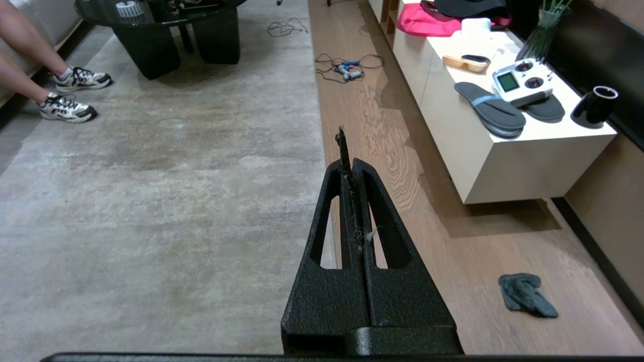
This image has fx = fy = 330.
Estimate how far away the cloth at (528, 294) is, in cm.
105.1
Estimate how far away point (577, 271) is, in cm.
109.1
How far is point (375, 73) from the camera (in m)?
1.929
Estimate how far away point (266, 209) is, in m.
1.283
